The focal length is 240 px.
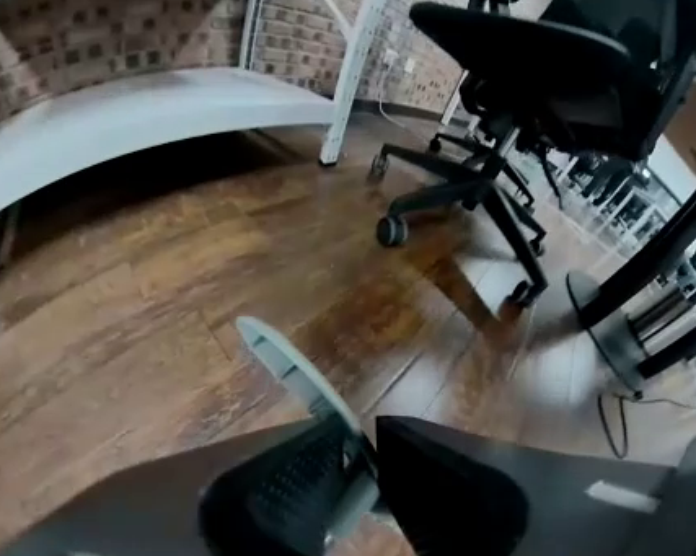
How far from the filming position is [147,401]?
0.762 ft

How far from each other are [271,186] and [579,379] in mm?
908

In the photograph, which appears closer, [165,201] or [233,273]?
[233,273]

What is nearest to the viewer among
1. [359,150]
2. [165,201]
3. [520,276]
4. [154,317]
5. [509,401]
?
[154,317]

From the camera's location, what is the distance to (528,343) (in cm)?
46.7

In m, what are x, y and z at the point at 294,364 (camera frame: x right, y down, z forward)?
(-0.024, 0.038, 0.103)

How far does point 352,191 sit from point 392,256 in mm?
258

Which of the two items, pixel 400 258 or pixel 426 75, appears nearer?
pixel 400 258

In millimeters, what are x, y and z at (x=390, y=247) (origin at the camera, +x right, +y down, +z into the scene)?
(94, -70, 544)

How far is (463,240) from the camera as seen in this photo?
66.7 cm

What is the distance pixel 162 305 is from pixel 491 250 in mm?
813

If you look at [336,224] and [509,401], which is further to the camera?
[336,224]

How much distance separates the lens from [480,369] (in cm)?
38.8

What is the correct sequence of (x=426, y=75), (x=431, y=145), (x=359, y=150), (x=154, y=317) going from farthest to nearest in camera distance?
(x=426, y=75)
(x=431, y=145)
(x=359, y=150)
(x=154, y=317)

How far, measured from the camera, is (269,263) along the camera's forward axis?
42.3 centimetres

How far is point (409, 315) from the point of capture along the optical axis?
16.84 inches

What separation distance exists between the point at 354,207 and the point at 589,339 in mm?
814

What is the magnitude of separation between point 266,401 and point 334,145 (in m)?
0.69

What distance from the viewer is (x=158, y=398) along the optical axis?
24.0 centimetres

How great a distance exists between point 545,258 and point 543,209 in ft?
2.52

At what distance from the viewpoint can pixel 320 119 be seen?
588 mm

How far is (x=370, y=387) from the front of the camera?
0.32 m

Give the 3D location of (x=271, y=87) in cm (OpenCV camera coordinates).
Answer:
(-21.5, -53.1, 58.4)
